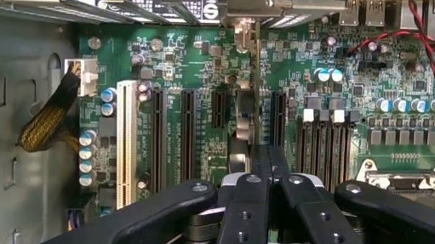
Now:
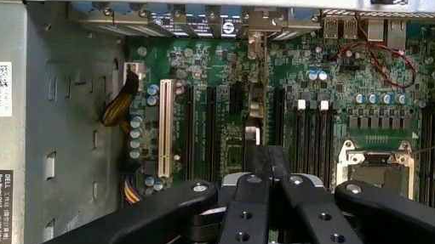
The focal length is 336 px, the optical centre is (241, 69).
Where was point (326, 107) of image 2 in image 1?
[341, 118]
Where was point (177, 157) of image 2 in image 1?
[142, 185]
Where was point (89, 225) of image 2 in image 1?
on the gripper
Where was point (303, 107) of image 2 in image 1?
[310, 118]
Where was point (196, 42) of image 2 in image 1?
[167, 30]
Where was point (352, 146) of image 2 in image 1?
[373, 167]
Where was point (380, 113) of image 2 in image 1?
[410, 124]
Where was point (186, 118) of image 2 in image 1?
[153, 132]
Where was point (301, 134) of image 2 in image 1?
[307, 152]
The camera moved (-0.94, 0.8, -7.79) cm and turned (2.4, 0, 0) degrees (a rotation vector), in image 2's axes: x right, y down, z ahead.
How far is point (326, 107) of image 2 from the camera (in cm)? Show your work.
In image 1: (341, 118)
Lens distortion: small
Without the rotation = (341, 118) rotated by (-2.4, 0, 0) degrees = (342, 132)
Shift in y = 132 − 107 = 25 px
Pixels from centre = 132 − 69 = 63 px
Depth = (focal length × move down − pixels from centre × move ahead) / shift = (336 × 0.8 − 63 × (-7.79)) / 25 = (268.8 − (-490.77)) / 25 = 759.57 / 25 = 30.4 cm
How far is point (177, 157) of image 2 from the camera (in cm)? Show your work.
In image 1: (142, 185)
Lens distortion: small
Without the rotation = (142, 185) rotated by (-2.4, 0, 0) degrees = (140, 201)
Shift in y = 201 − 157 = 44 px
Pixels from centre = 201 − 69 = 132 px
Depth = (focal length × move down − pixels from centre × move ahead) / shift = (336 × 0.8 − 132 × (-7.79)) / 44 = (268.8 − (-1028.28)) / 44 = 1297.08 / 44 = 29.5 cm
